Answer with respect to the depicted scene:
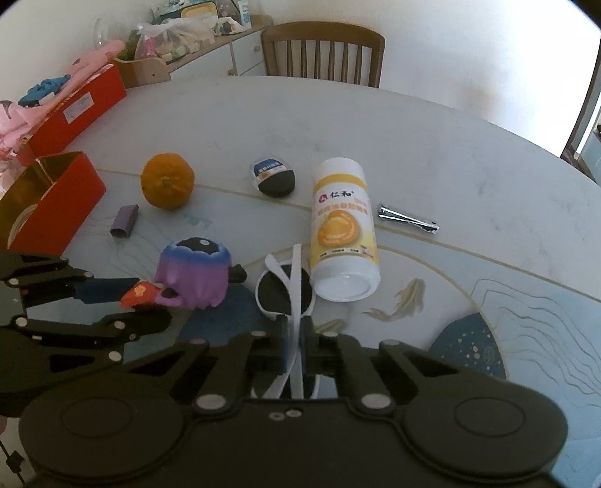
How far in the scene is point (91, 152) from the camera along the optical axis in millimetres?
363

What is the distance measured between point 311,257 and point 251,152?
0.581ft

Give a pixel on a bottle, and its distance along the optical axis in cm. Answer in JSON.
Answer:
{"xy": [344, 233], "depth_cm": 16.9}

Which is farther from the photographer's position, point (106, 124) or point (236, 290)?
point (106, 124)

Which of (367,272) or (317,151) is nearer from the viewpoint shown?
(367,272)

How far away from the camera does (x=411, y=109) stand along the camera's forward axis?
34.4 cm

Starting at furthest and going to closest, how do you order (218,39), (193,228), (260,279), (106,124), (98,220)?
(218,39), (106,124), (98,220), (193,228), (260,279)

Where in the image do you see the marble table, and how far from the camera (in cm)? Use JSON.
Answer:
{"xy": [450, 158], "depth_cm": 27.8}

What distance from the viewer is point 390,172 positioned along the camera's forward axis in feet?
0.870

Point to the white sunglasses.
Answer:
[286, 289]

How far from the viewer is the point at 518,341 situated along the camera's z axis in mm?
158

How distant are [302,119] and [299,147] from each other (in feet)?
0.226

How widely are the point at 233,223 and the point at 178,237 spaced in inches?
2.07

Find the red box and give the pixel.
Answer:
[56,199]

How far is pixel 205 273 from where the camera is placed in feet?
0.541

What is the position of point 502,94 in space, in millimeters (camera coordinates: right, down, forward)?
(771, -607, 693)

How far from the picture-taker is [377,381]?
65 mm

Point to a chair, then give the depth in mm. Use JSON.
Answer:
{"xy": [323, 53], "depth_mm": 827}

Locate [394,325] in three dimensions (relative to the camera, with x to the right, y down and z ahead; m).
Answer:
(0.067, 0.047, 0.179)

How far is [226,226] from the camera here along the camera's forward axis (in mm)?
238

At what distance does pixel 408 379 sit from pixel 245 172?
25.8 cm

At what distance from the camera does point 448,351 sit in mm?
164
